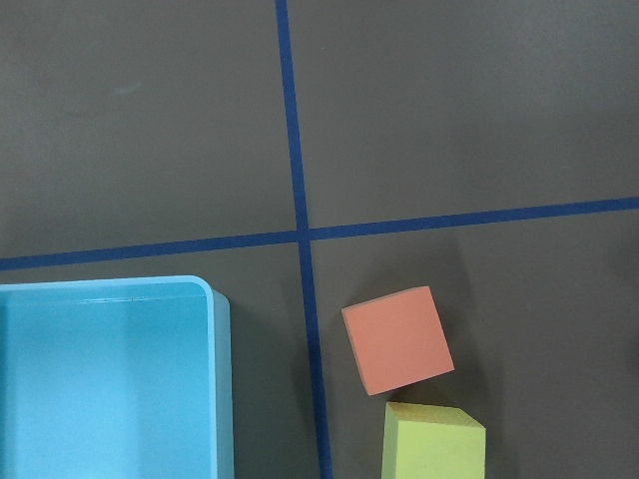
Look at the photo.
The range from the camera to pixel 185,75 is 406 mm.
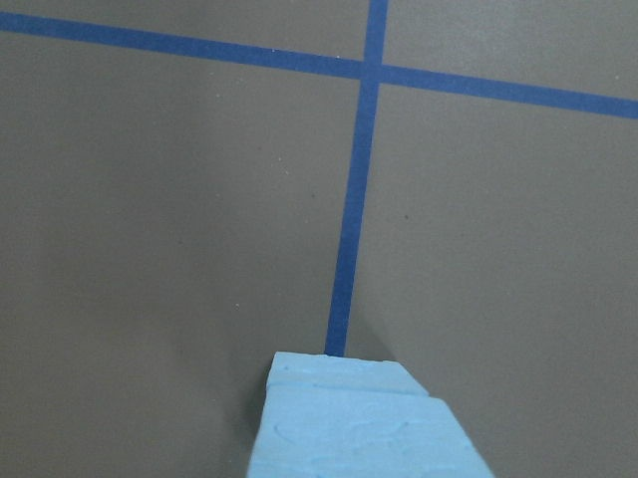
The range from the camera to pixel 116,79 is 231 mm.
